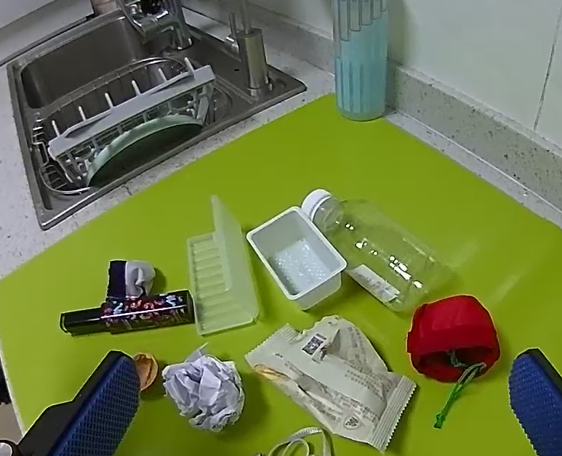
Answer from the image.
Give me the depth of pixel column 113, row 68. 107.5 centimetres
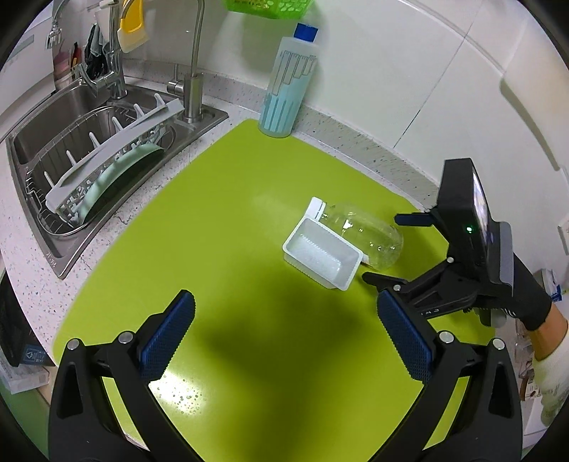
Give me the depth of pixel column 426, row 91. 24.4 centimetres
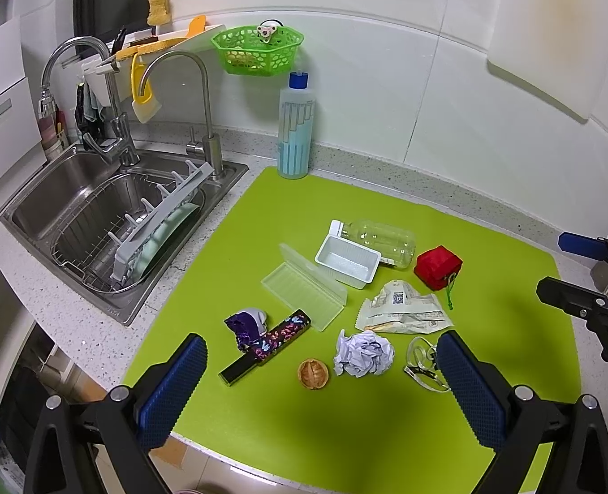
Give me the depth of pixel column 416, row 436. 24.0 centimetres
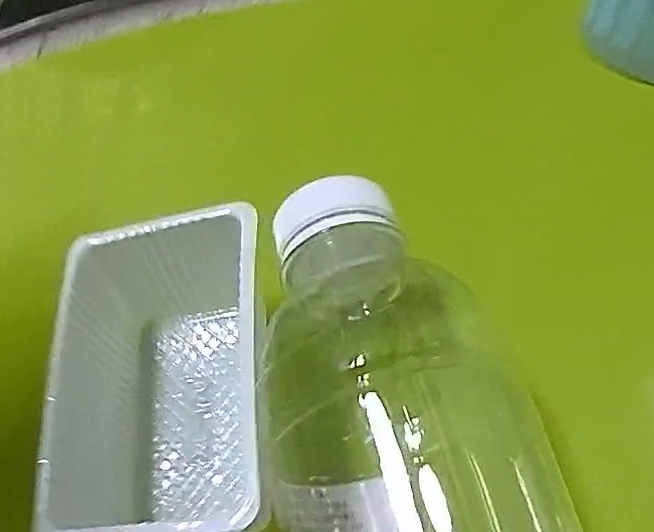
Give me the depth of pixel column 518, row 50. 26.7 centimetres
